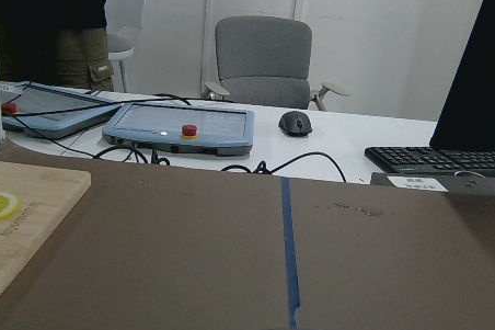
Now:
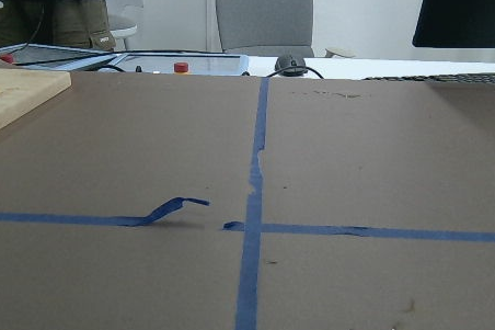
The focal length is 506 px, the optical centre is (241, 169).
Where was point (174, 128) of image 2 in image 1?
[204, 265]
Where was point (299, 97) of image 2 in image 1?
[322, 213]
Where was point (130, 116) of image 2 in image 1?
[158, 243]
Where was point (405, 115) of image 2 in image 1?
[431, 250]
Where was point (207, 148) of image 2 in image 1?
[242, 302]
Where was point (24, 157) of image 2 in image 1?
[57, 314]
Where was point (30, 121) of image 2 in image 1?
[55, 248]
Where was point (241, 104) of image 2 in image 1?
[266, 224]
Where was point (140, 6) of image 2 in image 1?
[138, 27]
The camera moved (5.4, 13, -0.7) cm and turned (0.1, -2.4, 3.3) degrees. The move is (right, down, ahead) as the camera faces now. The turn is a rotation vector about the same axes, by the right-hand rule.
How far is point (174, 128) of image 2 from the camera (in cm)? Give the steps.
Match in image 1: (204, 265)
Lens distortion: small
Corrected for the turn = (204, 265) rotated by (-0.1, 2.4, -3.3) degrees = (231, 267)
Shift in y = 267 - 128 = 139 px
Pixels from centre = 267 - 169 = 98 px
Depth = (focal length * move down - pixels from centre * move ahead) / shift = (506 * 13 - 98 * (-0.7)) / 139 = (6578 - (-68.6)) / 139 = 6646.6 / 139 = 47.8 cm
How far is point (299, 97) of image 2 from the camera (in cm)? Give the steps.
Match in image 1: (322, 213)
Lens distortion: small
Corrected for the turn = (322, 213) rotated by (-0.1, 2.4, -3.3) degrees = (346, 209)
Shift in y = 209 - 97 = 112 px
Pixels from centre = 209 - 169 = 40 px
Depth = (focal length * move down - pixels from centre * move ahead) / shift = (506 * 13 - 40 * (-0.7)) / 112 = (6578 - (-28)) / 112 = 6606 / 112 = 59.0 cm
